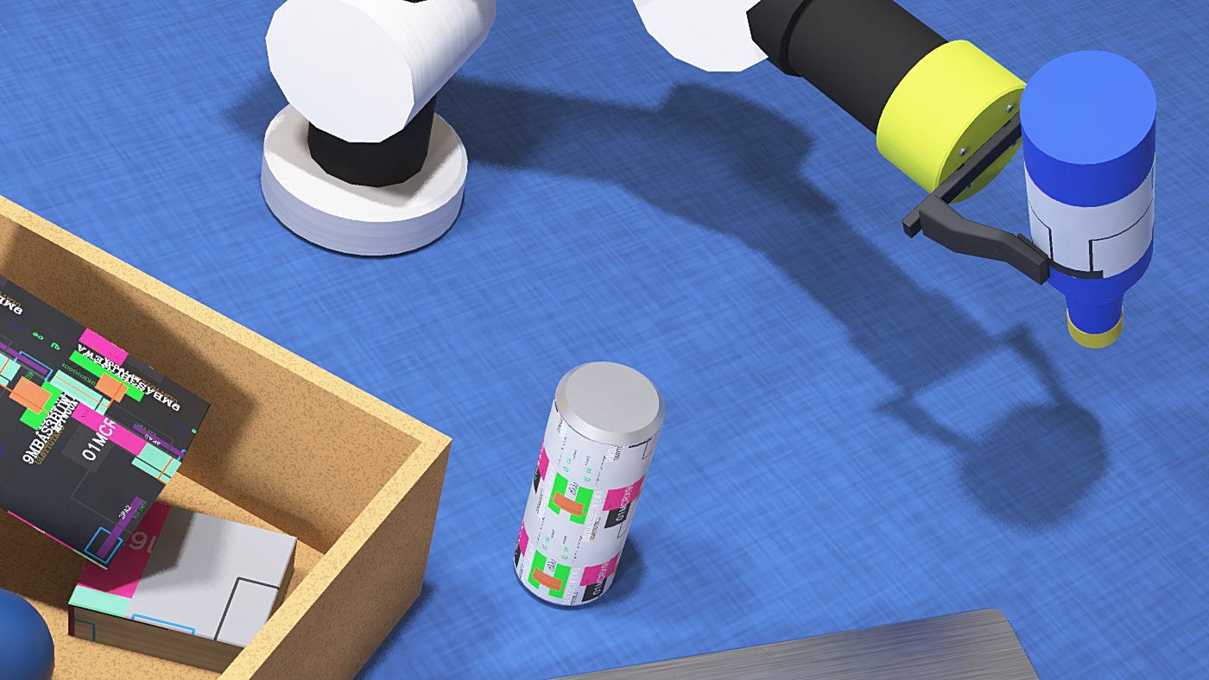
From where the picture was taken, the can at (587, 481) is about 90.5 cm away.
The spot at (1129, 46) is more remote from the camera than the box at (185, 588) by 53.9 cm.
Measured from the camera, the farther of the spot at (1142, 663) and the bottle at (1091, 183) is the spot at (1142, 663).
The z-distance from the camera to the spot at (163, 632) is 89.3 cm.
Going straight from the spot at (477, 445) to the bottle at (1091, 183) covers 36.2 cm.
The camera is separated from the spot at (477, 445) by 104.3 cm.
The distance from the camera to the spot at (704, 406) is 109.7 cm.
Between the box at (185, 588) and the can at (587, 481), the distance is 19.7 cm.
